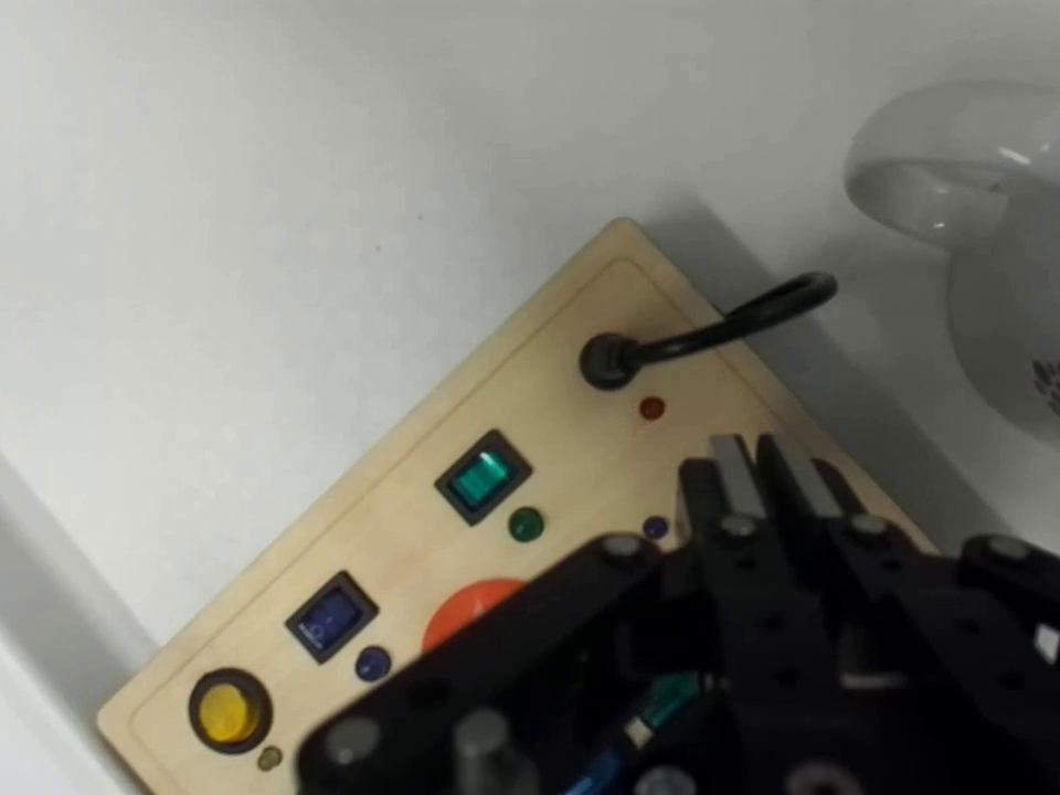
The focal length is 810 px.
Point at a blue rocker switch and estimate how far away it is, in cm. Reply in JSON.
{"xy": [331, 616], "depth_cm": 20.7}
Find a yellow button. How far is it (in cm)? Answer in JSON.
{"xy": [228, 714], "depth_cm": 21.1}
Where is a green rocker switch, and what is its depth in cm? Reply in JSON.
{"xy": [483, 477], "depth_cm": 19.8}
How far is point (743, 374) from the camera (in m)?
0.192
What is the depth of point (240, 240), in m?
0.234
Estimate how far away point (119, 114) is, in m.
0.235
